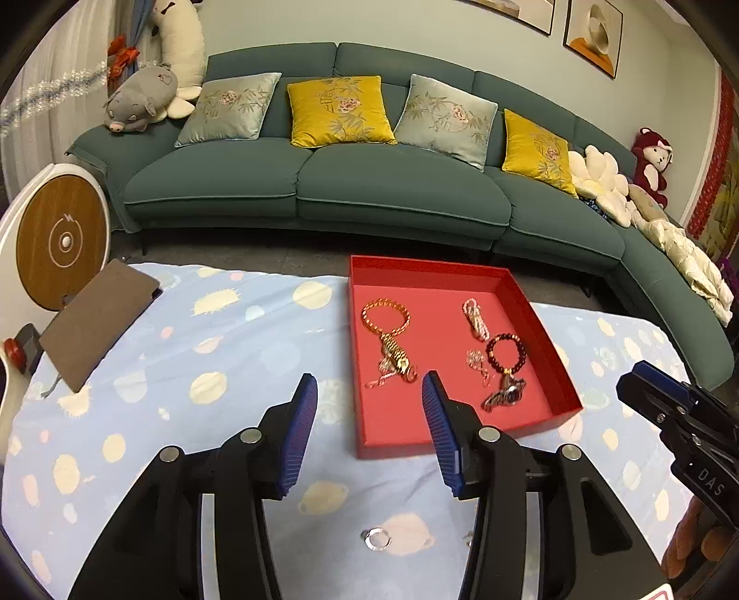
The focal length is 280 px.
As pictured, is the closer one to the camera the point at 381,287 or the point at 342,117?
the point at 381,287

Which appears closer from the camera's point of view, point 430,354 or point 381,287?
point 430,354

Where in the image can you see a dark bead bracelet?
(507, 352)

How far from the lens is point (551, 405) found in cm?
28.4

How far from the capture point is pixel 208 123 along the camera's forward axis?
87.1 centimetres

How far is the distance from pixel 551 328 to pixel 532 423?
0.759 ft

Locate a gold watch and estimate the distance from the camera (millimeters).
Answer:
[397,357], 305 millimeters

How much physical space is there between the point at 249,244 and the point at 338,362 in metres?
0.970

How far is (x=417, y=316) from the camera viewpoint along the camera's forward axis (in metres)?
0.369

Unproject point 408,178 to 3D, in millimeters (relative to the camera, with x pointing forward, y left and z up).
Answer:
(826, -117, 413)

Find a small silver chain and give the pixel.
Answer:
(475,361)

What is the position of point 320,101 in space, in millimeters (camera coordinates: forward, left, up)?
(923, 206, 848)

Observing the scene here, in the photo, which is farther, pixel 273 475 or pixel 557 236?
pixel 557 236

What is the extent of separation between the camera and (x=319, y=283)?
0.387 m

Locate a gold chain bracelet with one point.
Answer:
(386, 316)

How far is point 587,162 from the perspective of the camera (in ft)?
3.603

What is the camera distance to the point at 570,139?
1.145 metres

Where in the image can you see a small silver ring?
(378,539)

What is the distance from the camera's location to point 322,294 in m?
0.372

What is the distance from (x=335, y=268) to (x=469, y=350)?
30.58 inches

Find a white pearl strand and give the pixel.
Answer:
(475, 318)

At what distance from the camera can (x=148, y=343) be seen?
0.886 ft

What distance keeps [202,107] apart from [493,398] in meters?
1.451
